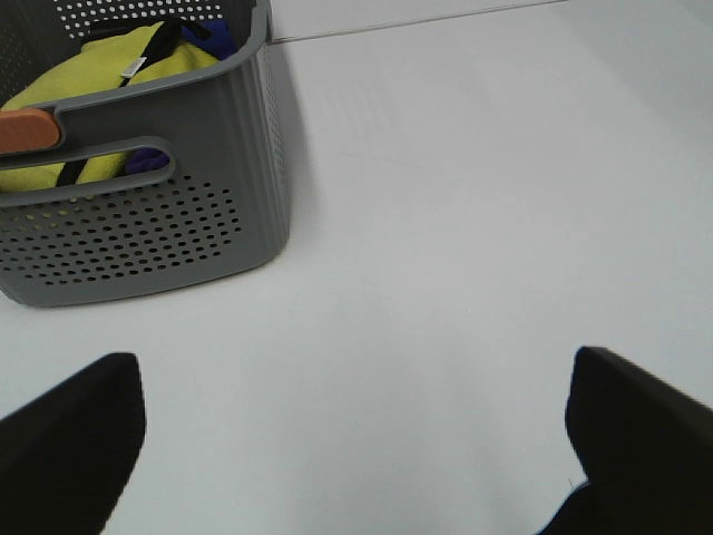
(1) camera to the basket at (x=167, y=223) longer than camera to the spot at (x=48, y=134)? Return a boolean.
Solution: true
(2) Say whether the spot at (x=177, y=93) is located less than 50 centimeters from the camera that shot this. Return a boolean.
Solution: true
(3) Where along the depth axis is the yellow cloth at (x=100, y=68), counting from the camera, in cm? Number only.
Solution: 48.4
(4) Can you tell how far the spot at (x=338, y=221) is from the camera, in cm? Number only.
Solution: 48.8
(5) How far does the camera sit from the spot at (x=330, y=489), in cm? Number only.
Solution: 34.3
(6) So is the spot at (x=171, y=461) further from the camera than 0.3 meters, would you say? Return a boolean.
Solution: true
